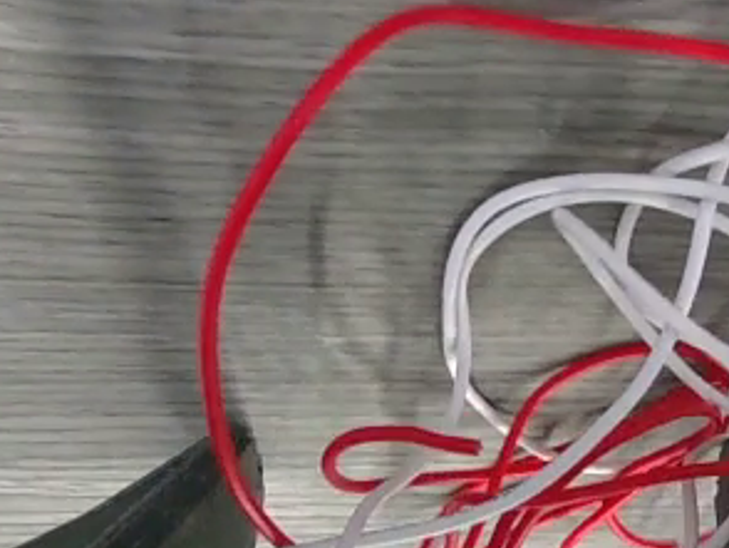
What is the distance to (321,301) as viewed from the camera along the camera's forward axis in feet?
0.425

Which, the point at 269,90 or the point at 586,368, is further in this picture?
the point at 586,368

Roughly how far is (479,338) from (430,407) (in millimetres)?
17

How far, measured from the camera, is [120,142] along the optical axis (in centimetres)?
11.1

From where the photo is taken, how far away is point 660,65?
0.345ft

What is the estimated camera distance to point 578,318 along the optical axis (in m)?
0.134

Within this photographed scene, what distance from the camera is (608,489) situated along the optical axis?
0.142m

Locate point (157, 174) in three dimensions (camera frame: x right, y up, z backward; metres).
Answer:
(-0.023, 0.011, -0.114)

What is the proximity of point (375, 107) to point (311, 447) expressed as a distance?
63mm

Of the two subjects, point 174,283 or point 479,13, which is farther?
point 174,283

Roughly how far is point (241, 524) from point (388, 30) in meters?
0.076

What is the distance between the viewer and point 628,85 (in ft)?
0.351

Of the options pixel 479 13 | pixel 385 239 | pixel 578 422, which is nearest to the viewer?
pixel 479 13

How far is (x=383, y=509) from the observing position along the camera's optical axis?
163 millimetres

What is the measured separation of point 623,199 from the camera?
0.114m

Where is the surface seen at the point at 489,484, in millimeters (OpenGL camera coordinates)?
(20, -33, -149)

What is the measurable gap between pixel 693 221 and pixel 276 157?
53 mm

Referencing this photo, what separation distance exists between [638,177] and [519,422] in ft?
0.158

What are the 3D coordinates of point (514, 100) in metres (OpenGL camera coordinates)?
(0.017, 0.019, -0.108)

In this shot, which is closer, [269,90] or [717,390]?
[269,90]

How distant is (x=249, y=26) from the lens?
0.333 feet

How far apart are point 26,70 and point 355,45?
0.109 feet

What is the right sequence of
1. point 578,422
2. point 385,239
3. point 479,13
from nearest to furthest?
point 479,13, point 385,239, point 578,422
